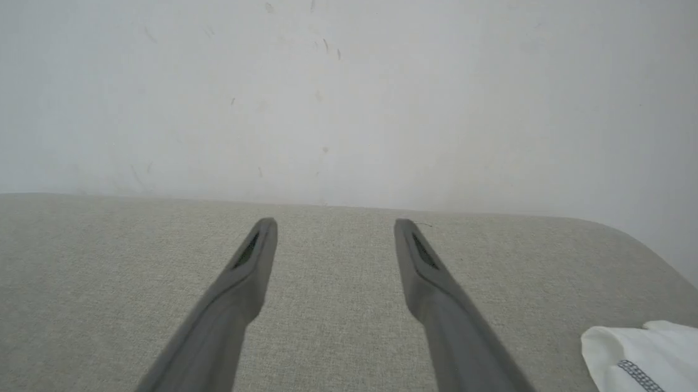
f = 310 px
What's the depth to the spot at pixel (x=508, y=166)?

roughly 51.2 cm

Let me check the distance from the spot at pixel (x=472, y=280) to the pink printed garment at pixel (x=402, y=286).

I can't see the pink printed garment here.

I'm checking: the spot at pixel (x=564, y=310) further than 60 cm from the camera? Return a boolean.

false

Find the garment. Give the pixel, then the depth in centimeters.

(x=665, y=365), 18.3 cm

